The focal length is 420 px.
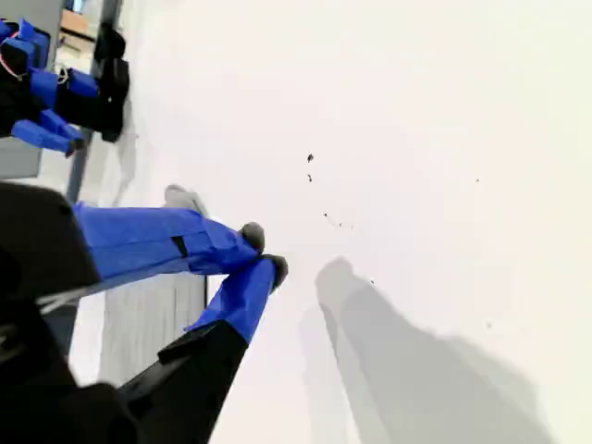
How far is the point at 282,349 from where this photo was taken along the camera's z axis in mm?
168

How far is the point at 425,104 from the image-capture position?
0.413 ft

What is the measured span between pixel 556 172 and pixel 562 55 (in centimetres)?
2.7

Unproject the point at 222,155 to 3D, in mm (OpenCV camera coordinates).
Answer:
(-45, -38, 243)

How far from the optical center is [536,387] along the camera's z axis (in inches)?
3.53

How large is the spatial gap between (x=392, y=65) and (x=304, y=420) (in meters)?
0.127

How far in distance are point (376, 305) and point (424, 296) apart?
0.018 meters

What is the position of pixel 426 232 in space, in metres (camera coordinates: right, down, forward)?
(0.036, 0.003, 0.119)

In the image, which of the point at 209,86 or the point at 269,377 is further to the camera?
the point at 209,86

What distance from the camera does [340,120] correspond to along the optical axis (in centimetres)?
15.8

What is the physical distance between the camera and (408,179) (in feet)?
0.417

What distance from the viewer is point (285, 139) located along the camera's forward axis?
19.0 cm

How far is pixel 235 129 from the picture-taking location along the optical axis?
0.771ft

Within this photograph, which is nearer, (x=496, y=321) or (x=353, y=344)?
(x=496, y=321)

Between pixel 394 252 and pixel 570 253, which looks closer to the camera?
pixel 570 253

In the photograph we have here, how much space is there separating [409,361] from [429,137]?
0.212 feet

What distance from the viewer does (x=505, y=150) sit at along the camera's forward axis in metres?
0.103

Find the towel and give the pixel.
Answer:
(149, 324)
